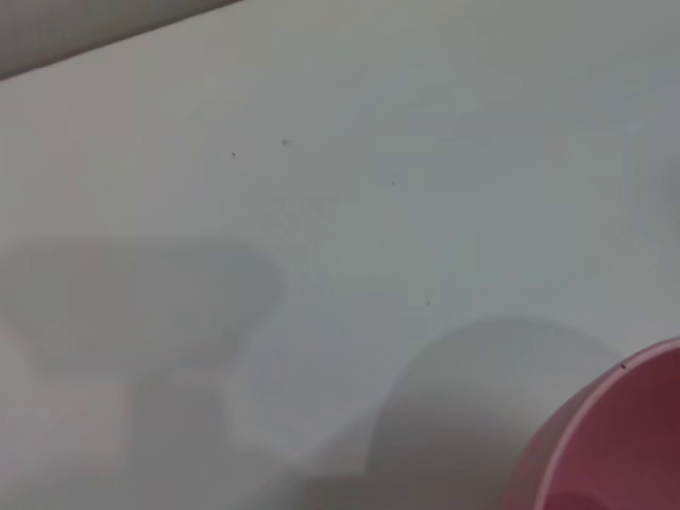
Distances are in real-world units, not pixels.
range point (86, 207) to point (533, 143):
20 centimetres.
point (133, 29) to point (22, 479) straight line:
21 centimetres.
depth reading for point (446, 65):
32 centimetres.
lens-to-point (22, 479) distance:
21 centimetres.
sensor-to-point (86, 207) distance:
25 centimetres.
